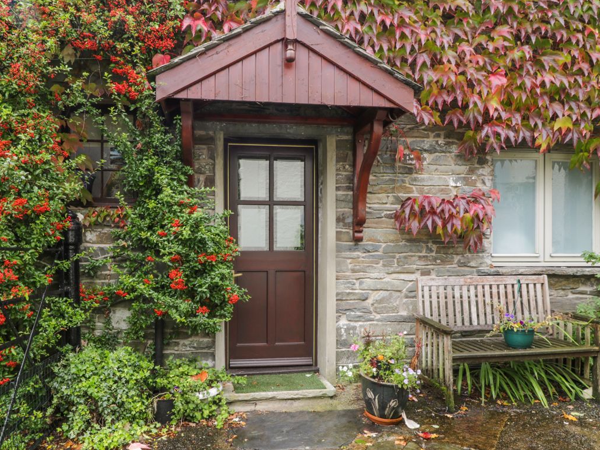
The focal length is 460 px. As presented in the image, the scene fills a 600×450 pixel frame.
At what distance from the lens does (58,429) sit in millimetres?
3368

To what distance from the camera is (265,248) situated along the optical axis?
15.8ft

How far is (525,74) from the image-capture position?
491 cm

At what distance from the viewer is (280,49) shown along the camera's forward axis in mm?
3785

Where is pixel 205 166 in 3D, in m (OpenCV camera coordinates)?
(-0.93, -0.57, 4.48)

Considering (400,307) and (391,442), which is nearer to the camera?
(391,442)

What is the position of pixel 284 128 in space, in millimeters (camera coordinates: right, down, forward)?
(-171, -960, 4650)

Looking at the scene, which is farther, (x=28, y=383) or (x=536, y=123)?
(x=536, y=123)

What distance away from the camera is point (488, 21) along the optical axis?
4974 mm

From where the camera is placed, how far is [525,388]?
4.45 meters

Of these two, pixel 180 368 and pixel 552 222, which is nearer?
pixel 180 368

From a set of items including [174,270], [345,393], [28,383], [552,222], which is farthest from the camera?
[552,222]

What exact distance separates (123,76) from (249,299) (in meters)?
2.43

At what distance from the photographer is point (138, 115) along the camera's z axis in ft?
13.7

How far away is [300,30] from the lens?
3.78 metres

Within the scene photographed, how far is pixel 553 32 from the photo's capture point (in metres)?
5.06

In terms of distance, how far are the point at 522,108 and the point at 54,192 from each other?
4538mm

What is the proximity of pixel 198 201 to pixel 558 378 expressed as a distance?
3.89 meters

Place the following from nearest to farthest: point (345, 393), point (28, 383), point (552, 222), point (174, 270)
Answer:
point (28, 383) < point (174, 270) < point (345, 393) < point (552, 222)

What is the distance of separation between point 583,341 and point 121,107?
488 cm

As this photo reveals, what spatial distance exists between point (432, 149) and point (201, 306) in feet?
9.61

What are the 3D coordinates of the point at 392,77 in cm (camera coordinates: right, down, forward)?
(76, -122, 397)

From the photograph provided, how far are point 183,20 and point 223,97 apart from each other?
1.19 m
